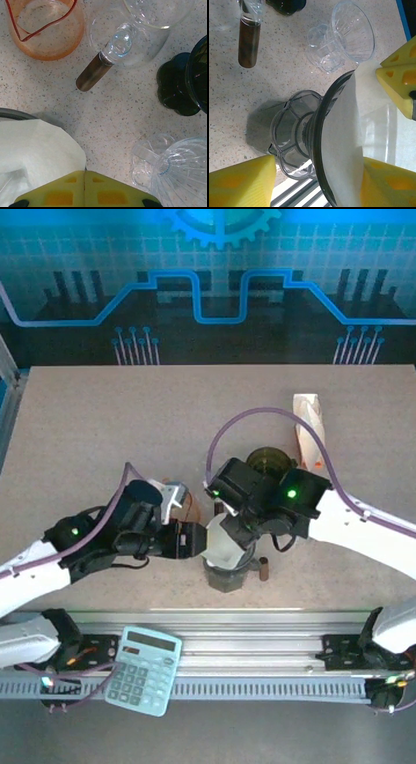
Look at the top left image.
> Teleop check: in the wrist view, should I jog up or down to line up with the brown handle seen at (93, 75), and how far (cm)?
up 1.8
> After a 40 centimeters push forward along its pointing axis, is the end effector still shy of the dark green dripper seen at (204, 75)?
No.
> From the wrist camera view, is the dark green dripper seen at (204, 75) on the gripper's left side?
No.
> Vertical offset of the dark green dripper seen at (204, 75) w.r.t. gripper axis, end-effector frame. (in cm)
up 0.4
> How deep is the brown handle seen at (93, 75) relative to the fingertips, in the gripper's pointing direction (cm)?
13.6
> I need to line up with the brown handle seen at (93, 75). How far sideways (cm)?
right 1.1
